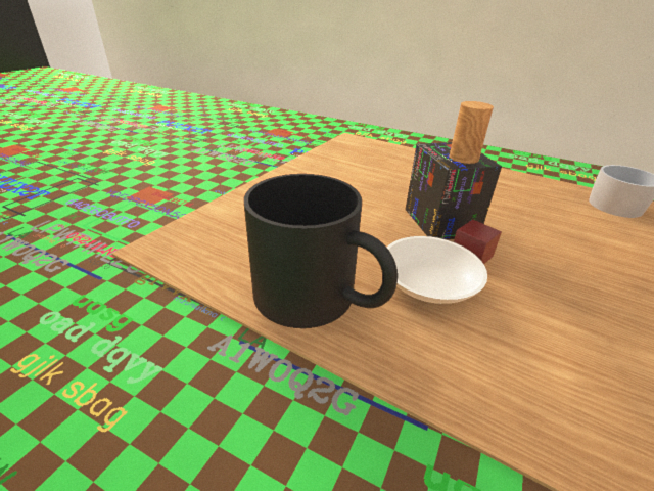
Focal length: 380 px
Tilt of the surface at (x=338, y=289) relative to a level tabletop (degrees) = 89
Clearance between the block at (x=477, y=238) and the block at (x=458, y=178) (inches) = 0.4
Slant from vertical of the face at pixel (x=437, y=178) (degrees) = 0
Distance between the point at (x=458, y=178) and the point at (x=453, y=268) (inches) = 3.2
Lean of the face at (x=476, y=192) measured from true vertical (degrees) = 0
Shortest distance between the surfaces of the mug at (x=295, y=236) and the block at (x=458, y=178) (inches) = 4.2
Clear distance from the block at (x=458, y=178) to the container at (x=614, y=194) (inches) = 6.8
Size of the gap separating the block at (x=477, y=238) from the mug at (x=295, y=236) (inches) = 4.2
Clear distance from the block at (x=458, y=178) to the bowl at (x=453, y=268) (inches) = 1.0
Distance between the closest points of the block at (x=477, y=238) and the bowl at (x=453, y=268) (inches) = 0.3
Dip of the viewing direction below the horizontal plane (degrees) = 34
